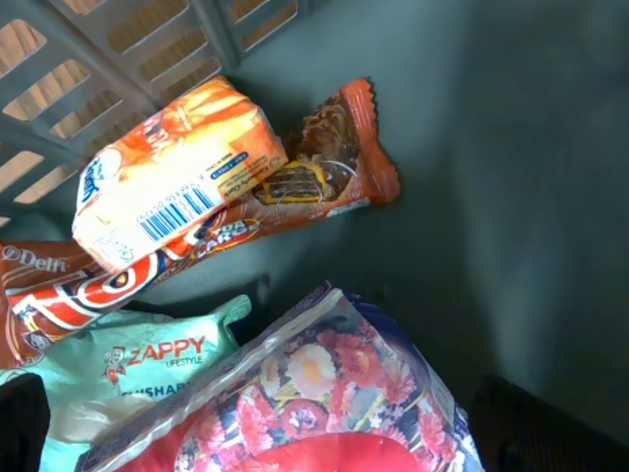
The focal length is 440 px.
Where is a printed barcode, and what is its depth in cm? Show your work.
Pixel: (167, 214)
Edge pixels: (146, 232), (204, 195)
Size in pixels = sqrt((204 - 146)**2 + (232 - 195)**2) = 69 px
True size ~ 2.4 cm
Distance from the camera = focal length * true size / size in pixels = 440 * 2.4 / 69 = 15.3 cm
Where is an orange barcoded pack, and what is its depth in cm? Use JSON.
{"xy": [180, 171], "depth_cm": 14.8}
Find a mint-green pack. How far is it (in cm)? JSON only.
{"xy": [141, 372], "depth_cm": 17.2}
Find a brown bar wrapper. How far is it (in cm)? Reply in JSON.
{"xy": [45, 292], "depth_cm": 16.0}
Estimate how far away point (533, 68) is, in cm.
18.5
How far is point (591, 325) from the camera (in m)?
0.188
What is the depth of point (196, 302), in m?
0.201
